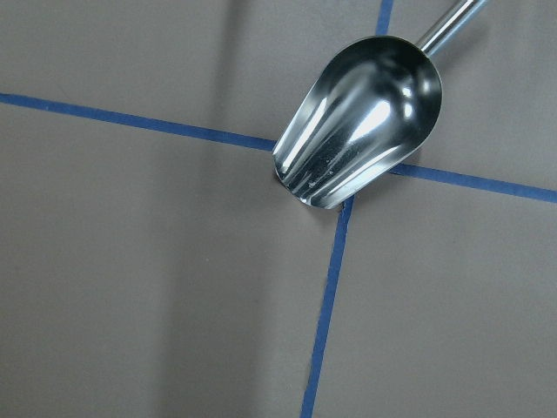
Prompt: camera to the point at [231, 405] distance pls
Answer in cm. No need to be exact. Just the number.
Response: 36

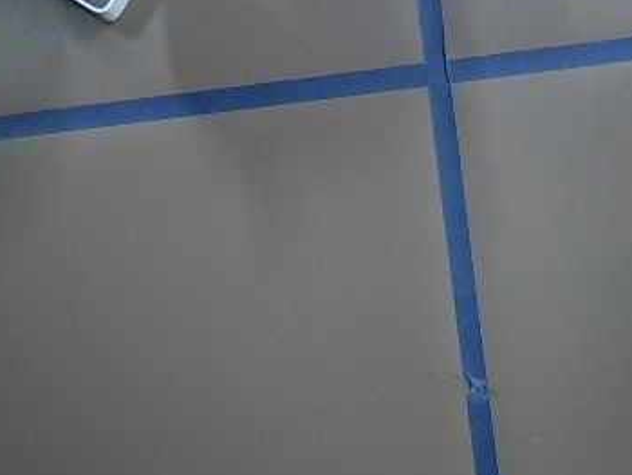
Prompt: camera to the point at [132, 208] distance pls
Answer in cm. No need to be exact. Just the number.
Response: 36

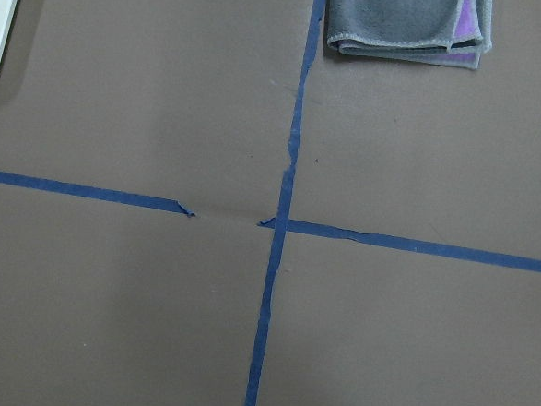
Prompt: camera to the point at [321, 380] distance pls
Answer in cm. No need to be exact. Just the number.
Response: 35

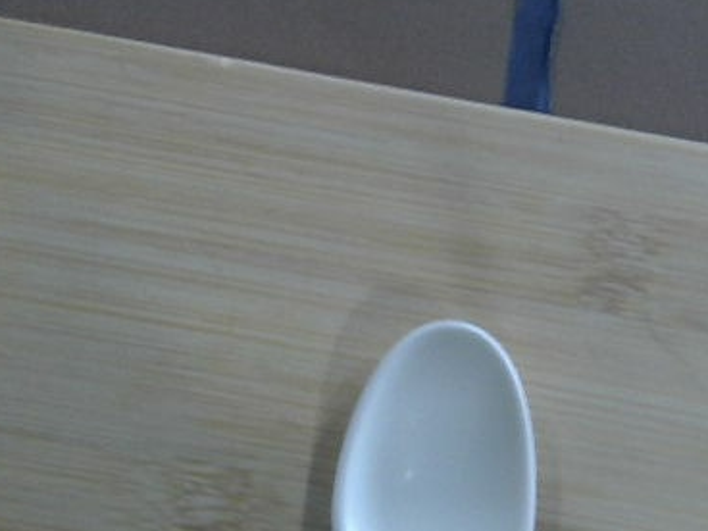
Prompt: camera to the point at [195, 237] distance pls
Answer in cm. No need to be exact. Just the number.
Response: 16

